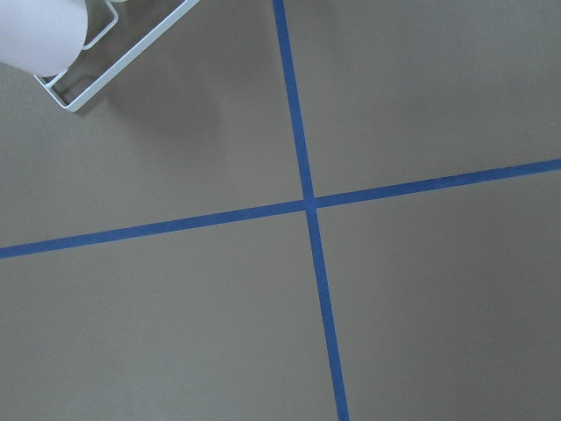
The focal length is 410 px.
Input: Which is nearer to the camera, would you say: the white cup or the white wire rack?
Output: The white cup
